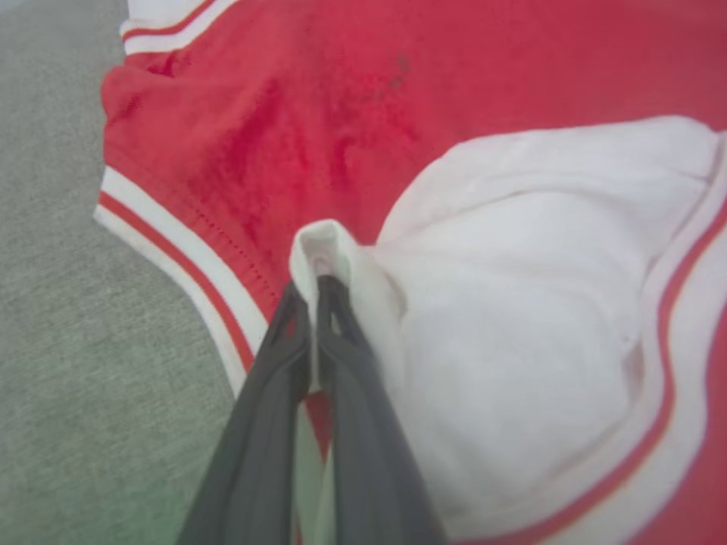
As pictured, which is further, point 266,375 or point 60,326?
point 60,326

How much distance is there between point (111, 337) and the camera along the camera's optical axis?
101 mm

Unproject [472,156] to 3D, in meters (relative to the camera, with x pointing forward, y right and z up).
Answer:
(0.121, 0.035, 0.038)

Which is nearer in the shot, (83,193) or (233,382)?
(233,382)

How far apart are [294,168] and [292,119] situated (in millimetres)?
19

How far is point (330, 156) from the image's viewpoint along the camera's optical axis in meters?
0.120

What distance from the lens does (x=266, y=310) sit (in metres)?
0.101

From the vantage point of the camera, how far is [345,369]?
0.241ft

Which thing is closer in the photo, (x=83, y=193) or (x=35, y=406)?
(x=35, y=406)

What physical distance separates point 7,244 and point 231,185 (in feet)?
0.263

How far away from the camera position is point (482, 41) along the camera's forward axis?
13.9cm

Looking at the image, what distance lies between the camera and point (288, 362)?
0.242 feet

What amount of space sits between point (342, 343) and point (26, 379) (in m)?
0.095

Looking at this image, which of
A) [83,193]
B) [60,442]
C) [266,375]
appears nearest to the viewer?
[266,375]

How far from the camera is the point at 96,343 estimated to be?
0.329 ft

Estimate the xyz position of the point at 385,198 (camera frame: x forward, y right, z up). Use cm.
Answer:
(11.6, 0.7, 2.3)

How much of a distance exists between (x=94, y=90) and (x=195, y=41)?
0.155 feet

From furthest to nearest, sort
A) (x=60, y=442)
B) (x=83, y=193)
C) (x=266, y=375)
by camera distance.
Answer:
(x=83, y=193) → (x=60, y=442) → (x=266, y=375)

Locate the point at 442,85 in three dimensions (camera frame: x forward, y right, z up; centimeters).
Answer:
(13.2, 2.8, 6.7)

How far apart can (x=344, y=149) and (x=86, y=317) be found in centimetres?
9.6

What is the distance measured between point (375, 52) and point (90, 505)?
0.168m

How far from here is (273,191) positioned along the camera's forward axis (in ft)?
0.378

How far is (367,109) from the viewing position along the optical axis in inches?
5.02
